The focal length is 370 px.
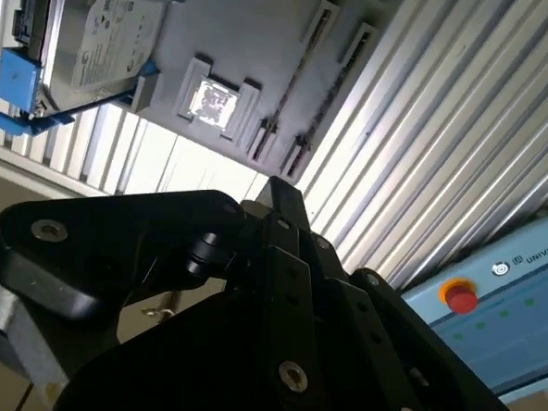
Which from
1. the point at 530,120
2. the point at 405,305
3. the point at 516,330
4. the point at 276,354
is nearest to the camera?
the point at 276,354

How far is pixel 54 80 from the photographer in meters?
0.197

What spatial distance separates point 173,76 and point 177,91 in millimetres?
13

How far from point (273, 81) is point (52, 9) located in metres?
0.184

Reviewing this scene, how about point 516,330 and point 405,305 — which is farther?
point 516,330

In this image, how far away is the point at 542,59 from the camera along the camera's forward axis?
32.0cm

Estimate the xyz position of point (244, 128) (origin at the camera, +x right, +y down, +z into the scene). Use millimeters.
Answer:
(-27, -72, 341)

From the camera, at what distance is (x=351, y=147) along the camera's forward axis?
359 mm

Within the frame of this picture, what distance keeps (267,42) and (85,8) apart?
0.154 meters

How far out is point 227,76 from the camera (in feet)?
1.060

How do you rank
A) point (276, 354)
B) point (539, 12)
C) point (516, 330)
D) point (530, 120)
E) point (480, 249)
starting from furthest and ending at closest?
point (516, 330)
point (480, 249)
point (530, 120)
point (539, 12)
point (276, 354)

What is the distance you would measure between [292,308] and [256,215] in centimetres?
5.4

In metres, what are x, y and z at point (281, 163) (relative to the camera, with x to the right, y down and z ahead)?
(0.007, -0.041, 0.356)

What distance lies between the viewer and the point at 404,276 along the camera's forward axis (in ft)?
1.395

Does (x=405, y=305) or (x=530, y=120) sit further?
(x=530, y=120)

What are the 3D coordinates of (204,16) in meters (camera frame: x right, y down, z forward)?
(-0.058, -0.157, 0.303)

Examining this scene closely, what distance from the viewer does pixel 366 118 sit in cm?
34.7

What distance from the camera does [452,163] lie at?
1.192ft

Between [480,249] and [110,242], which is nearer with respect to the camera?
[110,242]

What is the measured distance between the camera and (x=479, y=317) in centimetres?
40.9

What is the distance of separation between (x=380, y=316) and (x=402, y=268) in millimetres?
337

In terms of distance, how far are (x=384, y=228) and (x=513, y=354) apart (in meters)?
0.225

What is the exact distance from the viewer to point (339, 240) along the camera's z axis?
1.335 feet
